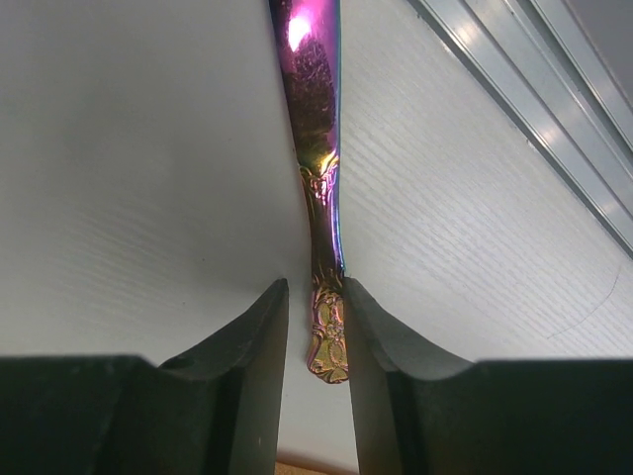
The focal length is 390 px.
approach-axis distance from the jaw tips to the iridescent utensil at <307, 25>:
28 millimeters
